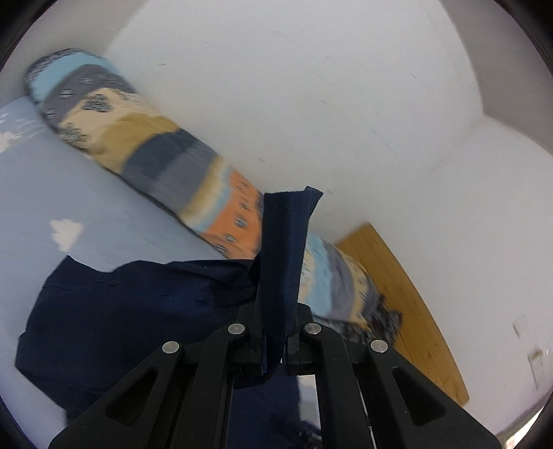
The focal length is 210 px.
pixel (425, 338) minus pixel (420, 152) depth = -38.4 centimetres
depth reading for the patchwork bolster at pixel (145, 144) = 47.2 centimetres
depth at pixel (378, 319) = 88.1 centimetres
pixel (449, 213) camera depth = 105.9 centimetres
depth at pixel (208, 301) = 22.3 centimetres
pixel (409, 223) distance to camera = 125.5 centimetres
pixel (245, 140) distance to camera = 100.5 centimetres
